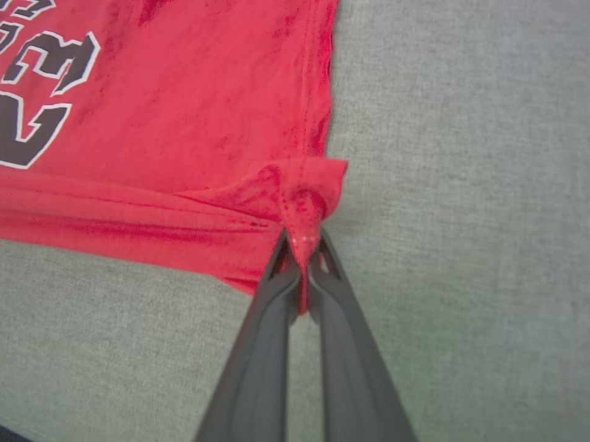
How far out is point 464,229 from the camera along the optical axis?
0.421ft

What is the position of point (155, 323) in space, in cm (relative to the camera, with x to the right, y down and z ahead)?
(-6.6, 4.9, 14.3)

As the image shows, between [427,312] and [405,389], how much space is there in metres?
0.03

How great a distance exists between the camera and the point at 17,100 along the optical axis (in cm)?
17.8

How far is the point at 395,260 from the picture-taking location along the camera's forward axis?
0.426 ft

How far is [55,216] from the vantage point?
15.7 cm

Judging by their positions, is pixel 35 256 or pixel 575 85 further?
pixel 35 256

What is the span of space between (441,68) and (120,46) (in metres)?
0.18

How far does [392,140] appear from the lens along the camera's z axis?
14.2 centimetres

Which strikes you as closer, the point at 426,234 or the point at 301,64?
the point at 426,234

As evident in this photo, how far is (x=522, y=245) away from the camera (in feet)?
0.41

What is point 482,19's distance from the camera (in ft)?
0.51

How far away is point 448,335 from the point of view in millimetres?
122

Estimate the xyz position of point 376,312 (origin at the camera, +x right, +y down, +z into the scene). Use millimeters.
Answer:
(35, 39, 127)

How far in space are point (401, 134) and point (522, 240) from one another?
0.07 metres

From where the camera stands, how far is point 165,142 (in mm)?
158

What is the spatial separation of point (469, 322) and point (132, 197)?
6.42 inches

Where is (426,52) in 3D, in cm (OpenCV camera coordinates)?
(6.9, -8.9, 15.2)

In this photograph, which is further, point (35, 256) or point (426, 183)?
point (35, 256)

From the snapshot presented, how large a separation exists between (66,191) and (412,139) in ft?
0.58

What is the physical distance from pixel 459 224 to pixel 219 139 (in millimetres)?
122
